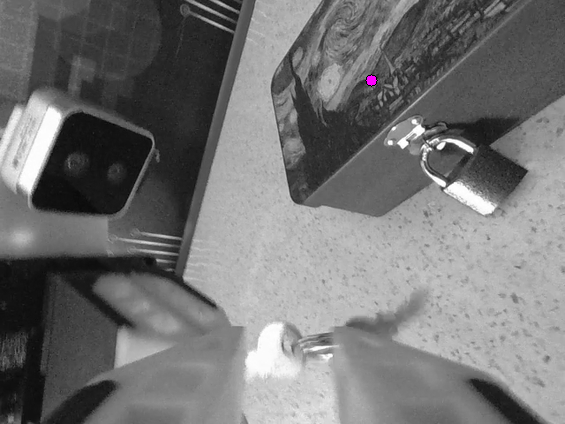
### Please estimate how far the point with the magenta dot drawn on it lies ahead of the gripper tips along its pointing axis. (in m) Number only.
0.128

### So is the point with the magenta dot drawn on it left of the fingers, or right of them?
right

